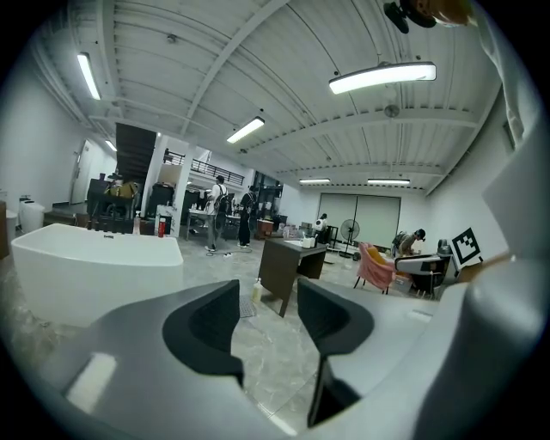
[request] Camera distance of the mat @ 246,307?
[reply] 122 cm
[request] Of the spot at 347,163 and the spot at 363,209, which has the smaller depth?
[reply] the spot at 347,163
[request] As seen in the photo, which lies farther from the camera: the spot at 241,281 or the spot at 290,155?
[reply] the spot at 290,155
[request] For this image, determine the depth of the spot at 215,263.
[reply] 215 cm
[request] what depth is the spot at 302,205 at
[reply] 552 cm
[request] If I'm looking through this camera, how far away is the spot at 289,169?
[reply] 483 cm
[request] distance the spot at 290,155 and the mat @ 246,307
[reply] 380 cm
